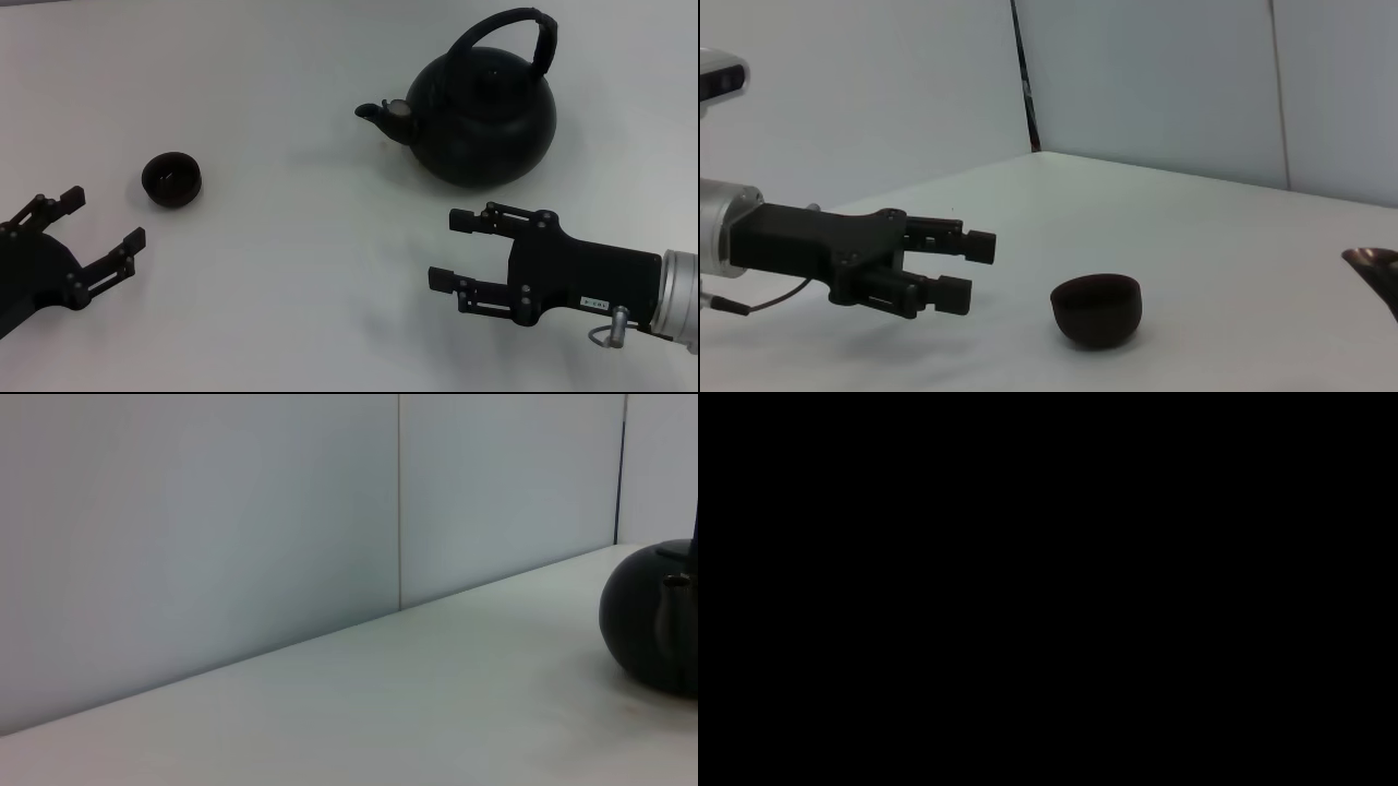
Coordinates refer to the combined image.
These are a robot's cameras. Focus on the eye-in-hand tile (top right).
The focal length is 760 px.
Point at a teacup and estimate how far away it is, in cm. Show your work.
Location: (1096, 310)
Opposite edges: (1055, 318), (1141, 305)
Size in the image = √((1141 - 1055)² + (318 - 305)²) = 87 px
Physical size ≈ 4.9 cm
Distance from the camera = focal length · physical size / size in the image = 760 · 4.9 / 87 = 42.8 cm
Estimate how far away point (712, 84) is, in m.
0.457
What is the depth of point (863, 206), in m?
0.859
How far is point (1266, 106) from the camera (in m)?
0.666
